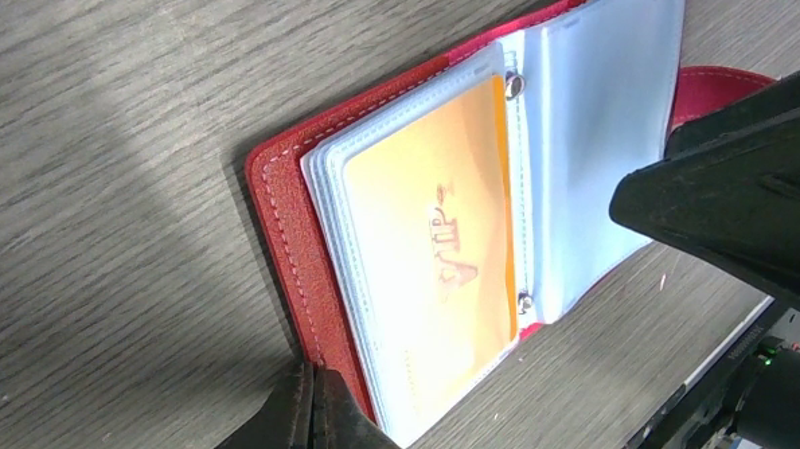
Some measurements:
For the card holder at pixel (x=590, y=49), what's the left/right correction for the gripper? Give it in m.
My estimate is 0.077 m right.
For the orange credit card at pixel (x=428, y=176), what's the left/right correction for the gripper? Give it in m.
My estimate is 0.029 m right.
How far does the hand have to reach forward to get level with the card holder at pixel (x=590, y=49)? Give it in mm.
Around 72 mm forward.
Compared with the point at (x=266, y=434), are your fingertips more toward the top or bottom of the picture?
The fingertips are closer to the top edge than the point at (x=266, y=434).
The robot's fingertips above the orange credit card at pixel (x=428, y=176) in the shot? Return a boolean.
False.
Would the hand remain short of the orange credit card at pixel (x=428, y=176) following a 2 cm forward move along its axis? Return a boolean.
True
